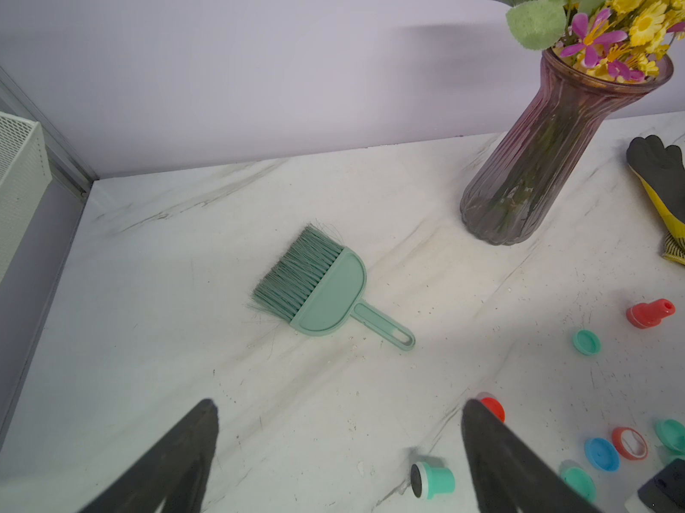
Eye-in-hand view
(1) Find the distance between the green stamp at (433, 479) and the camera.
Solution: 25.4 centimetres.
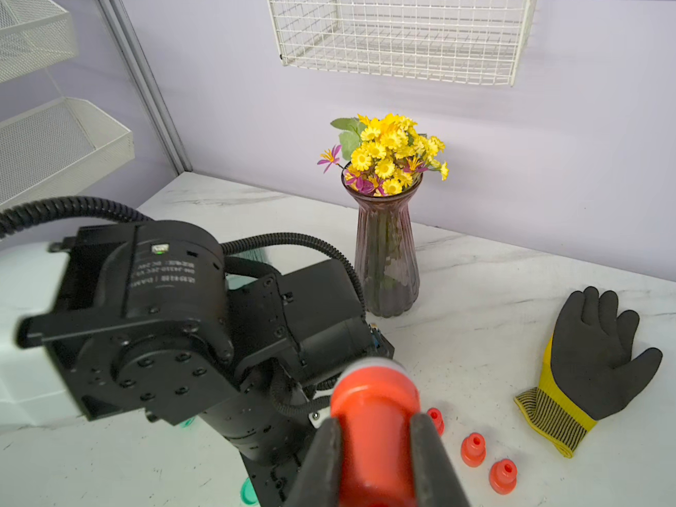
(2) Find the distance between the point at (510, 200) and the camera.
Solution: 56.1 centimetres.
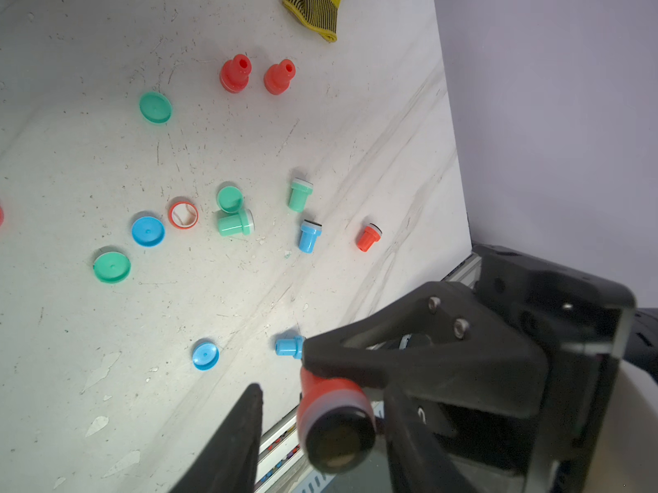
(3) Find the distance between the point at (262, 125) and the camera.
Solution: 31.5 centimetres.
